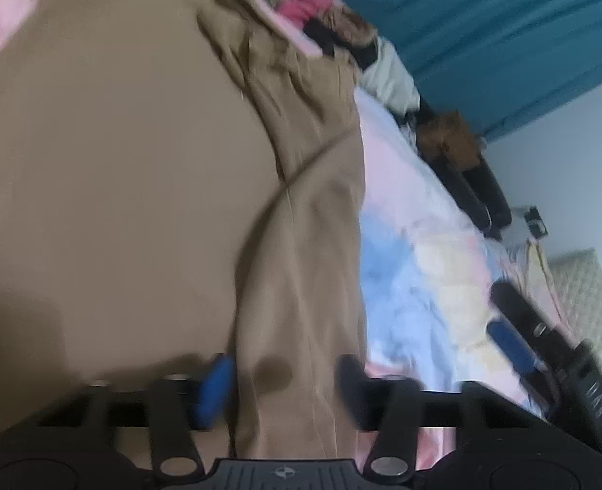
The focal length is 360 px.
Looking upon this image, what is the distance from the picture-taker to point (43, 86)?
0.133 meters

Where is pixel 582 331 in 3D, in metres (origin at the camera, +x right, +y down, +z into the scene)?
(1.175, 0.324, 1.116)

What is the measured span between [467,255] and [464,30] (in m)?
1.392

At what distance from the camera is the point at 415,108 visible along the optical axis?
1152mm

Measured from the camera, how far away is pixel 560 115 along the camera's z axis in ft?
5.420

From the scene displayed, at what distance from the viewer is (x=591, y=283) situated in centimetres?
117.6

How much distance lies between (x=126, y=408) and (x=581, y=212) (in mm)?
1986

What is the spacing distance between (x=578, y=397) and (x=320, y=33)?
119.3 centimetres

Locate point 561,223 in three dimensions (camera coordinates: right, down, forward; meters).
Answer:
(1.327, -0.138, 1.477)

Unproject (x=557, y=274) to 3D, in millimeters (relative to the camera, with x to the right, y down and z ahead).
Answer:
(1154, 106, 1311)

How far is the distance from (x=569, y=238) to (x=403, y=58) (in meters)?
1.188

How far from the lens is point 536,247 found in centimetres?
138.2

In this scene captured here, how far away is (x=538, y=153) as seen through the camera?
5.607 feet

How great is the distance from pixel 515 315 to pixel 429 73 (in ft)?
5.559

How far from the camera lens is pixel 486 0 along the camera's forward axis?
48.16 inches

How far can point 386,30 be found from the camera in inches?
55.86

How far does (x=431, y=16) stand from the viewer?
133.9 cm

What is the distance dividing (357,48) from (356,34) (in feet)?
0.200
